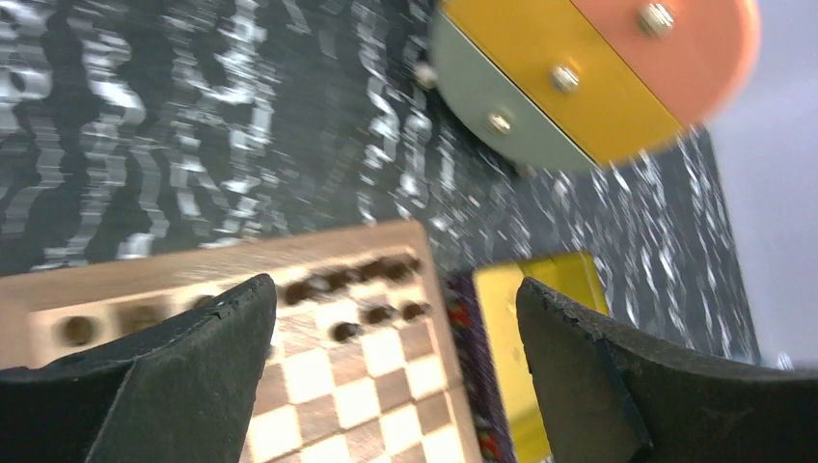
**Align with the small dark pawn located at 344,332: left or right?
A) right
B) left**
B)

**The board located at 362,400 sideways from the fingers: how far?
A) 1 in right
B) 1 in left**
B)

